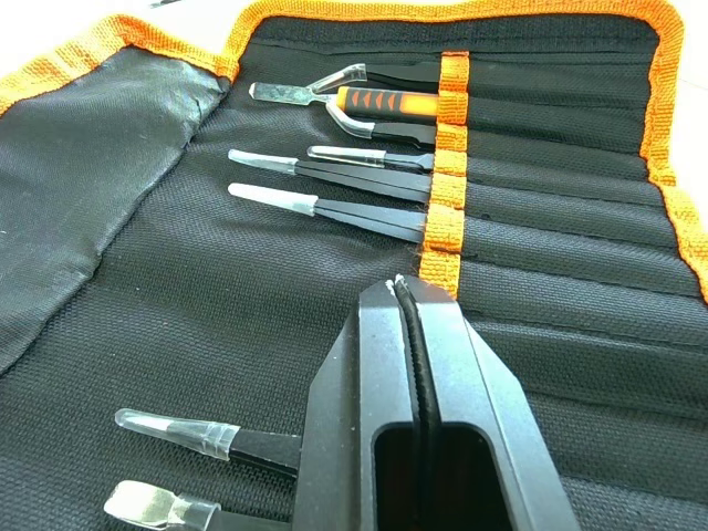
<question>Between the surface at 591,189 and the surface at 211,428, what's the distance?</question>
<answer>4.7 in</answer>
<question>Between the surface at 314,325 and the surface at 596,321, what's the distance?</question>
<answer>2.5 in</answer>
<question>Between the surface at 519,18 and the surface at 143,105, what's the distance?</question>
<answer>5.3 in</answer>
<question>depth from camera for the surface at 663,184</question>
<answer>5.2 in</answer>
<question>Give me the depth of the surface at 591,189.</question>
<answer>5.1 in</answer>
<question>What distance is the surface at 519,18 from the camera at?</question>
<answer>6.2 in</answer>
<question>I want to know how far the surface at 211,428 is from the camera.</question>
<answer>3.3 in</answer>
